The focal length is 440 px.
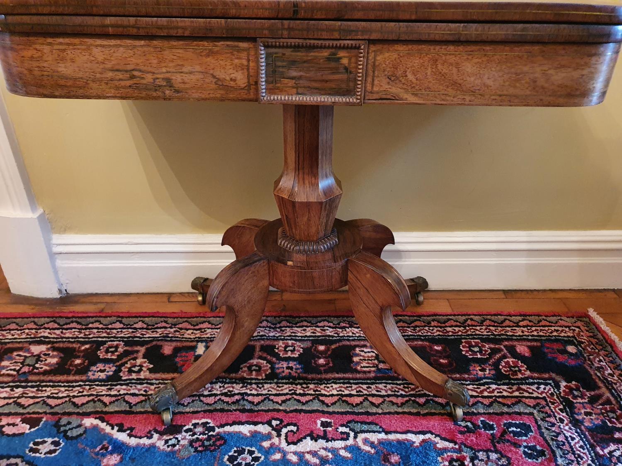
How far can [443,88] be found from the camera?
593 mm

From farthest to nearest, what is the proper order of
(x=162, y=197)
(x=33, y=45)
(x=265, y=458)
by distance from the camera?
(x=162, y=197) > (x=265, y=458) > (x=33, y=45)

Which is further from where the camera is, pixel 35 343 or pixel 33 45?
pixel 35 343

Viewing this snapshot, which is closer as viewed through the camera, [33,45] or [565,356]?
[33,45]

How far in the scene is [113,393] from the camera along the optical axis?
95 centimetres

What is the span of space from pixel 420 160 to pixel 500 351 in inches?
20.8

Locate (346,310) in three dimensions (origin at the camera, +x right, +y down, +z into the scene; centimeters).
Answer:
(10, 22, 123)

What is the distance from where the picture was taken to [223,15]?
571 mm

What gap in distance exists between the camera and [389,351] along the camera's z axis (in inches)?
35.7

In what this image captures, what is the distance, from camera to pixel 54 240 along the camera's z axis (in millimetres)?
1242

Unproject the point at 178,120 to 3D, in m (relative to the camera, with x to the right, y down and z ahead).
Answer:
(-0.34, -0.29, 1.12)

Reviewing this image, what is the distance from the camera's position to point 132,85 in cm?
60

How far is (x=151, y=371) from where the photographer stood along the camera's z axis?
101 cm

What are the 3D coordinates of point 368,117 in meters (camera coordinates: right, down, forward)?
(0.15, -0.30, 1.12)

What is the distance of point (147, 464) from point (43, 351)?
0.47 meters

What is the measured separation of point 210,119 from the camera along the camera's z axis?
1117 millimetres

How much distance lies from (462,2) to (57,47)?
1.75 feet

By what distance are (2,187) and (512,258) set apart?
1.43 metres

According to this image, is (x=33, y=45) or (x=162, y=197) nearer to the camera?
(x=33, y=45)

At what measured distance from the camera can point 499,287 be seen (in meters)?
1.33

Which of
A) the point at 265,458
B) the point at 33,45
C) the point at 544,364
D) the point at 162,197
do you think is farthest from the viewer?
the point at 162,197

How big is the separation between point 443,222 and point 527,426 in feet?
1.90

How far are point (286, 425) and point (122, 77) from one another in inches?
27.3
